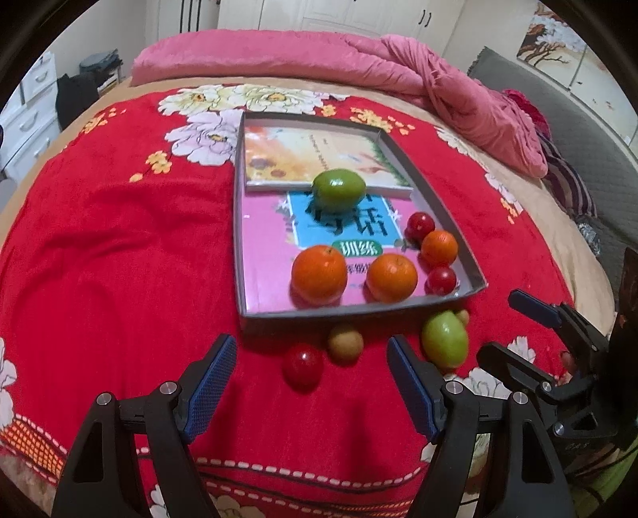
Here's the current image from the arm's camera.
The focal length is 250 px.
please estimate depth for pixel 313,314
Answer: ~14.7 centimetres
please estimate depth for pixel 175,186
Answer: ~20.9 centimetres
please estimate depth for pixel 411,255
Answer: ~23.6 centimetres
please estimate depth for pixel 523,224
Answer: ~33.8 centimetres
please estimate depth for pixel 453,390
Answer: ~7.1 centimetres
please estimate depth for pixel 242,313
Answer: ~13.7 centimetres
